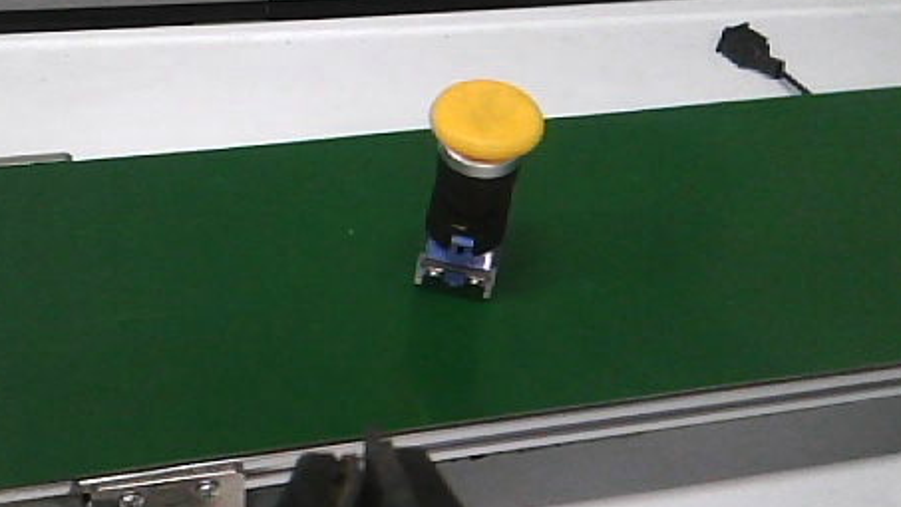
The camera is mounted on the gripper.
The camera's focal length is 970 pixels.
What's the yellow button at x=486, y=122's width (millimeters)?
~35 millimeters
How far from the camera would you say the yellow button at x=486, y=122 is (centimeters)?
~30.5 centimeters
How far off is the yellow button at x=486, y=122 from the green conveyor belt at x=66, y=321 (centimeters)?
~16.5 centimeters
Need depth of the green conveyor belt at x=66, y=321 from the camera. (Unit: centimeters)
~35.1 centimeters
